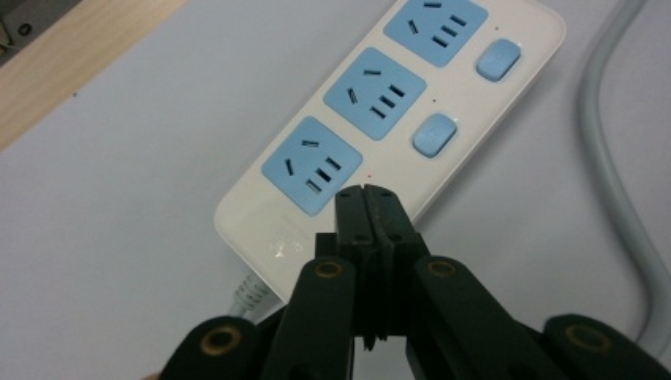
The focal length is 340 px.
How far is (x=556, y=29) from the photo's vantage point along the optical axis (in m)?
0.142

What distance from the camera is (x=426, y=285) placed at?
0.219 ft

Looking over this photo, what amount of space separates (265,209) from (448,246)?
0.283ft

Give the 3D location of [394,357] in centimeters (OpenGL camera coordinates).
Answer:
(2.7, -7.5, -15.5)

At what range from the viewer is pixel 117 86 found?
22.3cm

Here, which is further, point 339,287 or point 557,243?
point 557,243

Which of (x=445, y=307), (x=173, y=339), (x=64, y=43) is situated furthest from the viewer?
(x=64, y=43)

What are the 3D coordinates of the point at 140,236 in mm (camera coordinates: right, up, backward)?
(-111, -26, -194)

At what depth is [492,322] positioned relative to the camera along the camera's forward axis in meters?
0.056

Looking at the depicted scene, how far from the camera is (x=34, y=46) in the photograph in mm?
281

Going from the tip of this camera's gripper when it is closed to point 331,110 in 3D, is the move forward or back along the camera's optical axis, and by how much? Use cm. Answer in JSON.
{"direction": "forward", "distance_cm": 4.1}

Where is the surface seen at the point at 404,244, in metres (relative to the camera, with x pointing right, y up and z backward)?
(0.016, -0.012, -0.079)

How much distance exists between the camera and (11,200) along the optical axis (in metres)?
0.218

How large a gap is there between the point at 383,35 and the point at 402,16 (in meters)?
0.013

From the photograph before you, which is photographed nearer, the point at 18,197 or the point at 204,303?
the point at 204,303

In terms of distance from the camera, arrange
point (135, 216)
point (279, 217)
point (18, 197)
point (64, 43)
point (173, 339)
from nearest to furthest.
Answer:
point (279, 217) < point (173, 339) < point (135, 216) < point (18, 197) < point (64, 43)

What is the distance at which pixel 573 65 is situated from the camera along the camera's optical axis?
6.64 inches

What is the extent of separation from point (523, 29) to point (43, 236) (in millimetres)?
282

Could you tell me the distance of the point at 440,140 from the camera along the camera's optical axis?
0.140 metres

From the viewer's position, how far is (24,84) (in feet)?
0.896

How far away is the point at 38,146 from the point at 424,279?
0.882 ft

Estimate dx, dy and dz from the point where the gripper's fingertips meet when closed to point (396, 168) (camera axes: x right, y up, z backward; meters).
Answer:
(0.016, 0.016, -0.030)

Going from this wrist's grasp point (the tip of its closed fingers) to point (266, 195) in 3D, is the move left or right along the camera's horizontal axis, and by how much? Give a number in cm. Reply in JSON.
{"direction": "left", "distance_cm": 4.0}

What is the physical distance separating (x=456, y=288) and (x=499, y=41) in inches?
4.83

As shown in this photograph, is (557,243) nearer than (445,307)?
No

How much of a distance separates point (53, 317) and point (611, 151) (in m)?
0.304

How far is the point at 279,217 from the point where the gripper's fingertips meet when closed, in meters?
0.049
